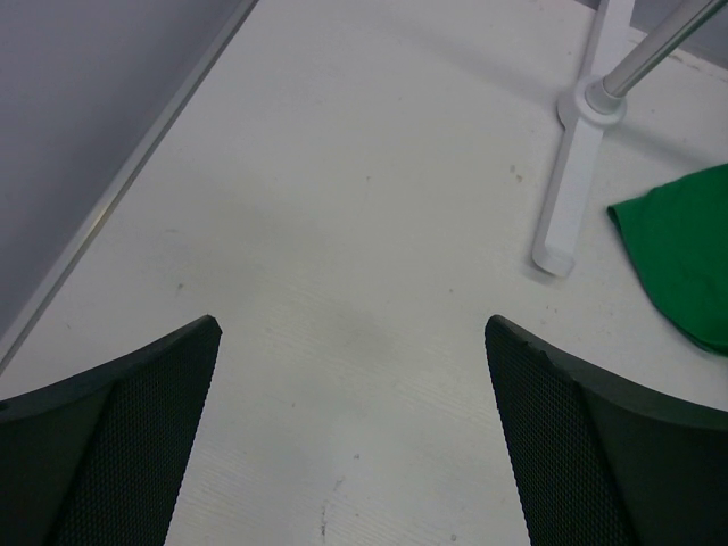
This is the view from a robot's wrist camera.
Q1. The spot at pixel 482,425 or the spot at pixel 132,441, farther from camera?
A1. The spot at pixel 482,425.

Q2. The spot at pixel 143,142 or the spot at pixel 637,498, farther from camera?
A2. The spot at pixel 143,142.

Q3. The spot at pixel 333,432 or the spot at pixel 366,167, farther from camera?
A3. The spot at pixel 366,167.

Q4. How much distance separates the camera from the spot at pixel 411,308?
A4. Roughly 37.1 centimetres.

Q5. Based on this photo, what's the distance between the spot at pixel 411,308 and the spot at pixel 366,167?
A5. Roughly 13.5 centimetres.

